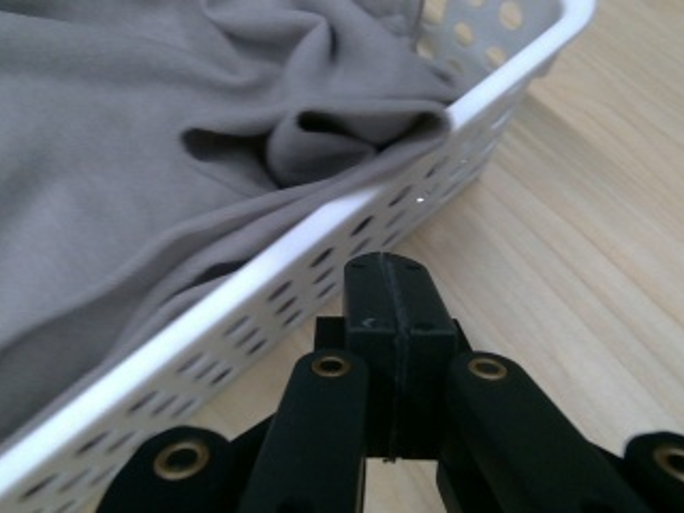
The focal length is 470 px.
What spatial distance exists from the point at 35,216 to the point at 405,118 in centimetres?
13.6

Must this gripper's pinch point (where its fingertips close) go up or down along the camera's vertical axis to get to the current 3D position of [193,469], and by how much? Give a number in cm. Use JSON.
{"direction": "down", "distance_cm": 1.7}

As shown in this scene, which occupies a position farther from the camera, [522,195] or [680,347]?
[522,195]

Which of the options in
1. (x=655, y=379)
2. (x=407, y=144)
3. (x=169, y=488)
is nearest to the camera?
(x=169, y=488)

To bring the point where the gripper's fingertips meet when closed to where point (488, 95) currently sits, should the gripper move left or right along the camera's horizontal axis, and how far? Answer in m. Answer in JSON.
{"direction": "right", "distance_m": 0.028}

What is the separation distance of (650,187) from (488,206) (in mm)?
63

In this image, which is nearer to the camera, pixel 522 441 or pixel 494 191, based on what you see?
pixel 522 441

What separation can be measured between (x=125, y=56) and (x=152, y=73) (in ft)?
0.038

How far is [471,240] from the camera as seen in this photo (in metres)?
0.174

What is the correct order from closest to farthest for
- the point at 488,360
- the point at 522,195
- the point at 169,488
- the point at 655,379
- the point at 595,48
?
the point at 169,488, the point at 488,360, the point at 655,379, the point at 522,195, the point at 595,48

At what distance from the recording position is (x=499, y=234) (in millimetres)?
174

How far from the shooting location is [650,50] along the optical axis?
205mm

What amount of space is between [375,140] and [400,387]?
50 millimetres

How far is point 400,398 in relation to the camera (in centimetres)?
7.6

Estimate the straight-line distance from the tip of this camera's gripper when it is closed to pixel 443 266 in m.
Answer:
0.065

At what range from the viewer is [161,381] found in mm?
99

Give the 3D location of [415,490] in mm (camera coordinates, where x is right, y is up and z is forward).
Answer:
(23, -72, 142)

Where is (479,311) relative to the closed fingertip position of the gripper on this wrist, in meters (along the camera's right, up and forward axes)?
(0.041, -0.010, 0.051)

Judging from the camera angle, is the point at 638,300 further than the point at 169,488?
Yes

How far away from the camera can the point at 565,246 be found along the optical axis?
171mm

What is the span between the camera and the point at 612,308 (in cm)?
16.1

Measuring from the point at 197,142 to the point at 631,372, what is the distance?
16.9 cm

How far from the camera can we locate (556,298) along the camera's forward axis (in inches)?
6.45

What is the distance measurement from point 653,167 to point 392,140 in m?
0.141

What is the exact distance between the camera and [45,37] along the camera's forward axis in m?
0.166

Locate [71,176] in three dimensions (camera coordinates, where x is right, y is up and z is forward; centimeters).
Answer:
(-9.6, 2.9, 16.2)

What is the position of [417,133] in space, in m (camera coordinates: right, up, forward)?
(0.016, 0.026, 0.099)
